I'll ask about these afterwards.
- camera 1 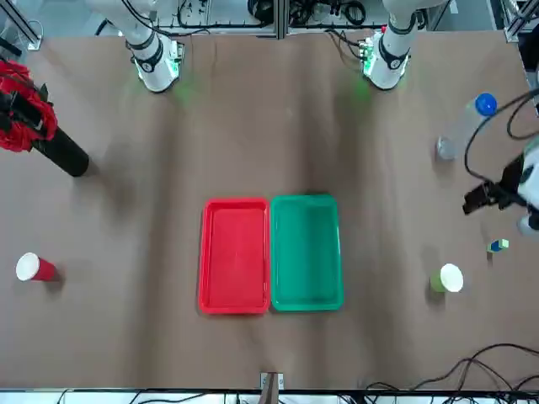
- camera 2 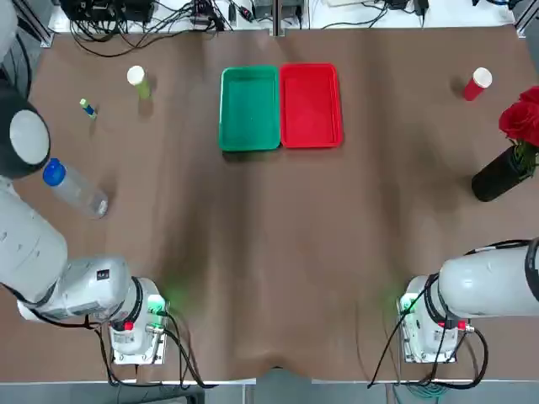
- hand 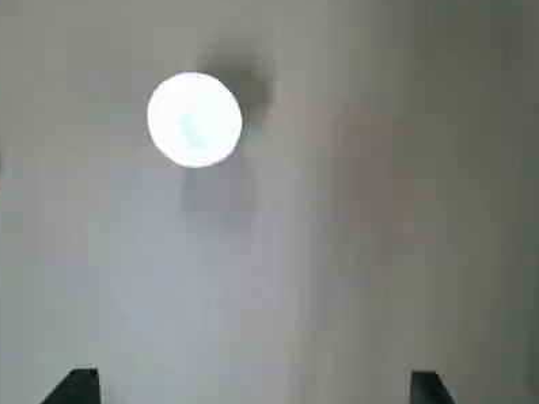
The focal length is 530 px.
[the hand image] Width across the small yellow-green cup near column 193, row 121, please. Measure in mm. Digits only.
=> 77
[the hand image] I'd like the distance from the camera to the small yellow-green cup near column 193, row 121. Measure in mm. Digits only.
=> 423
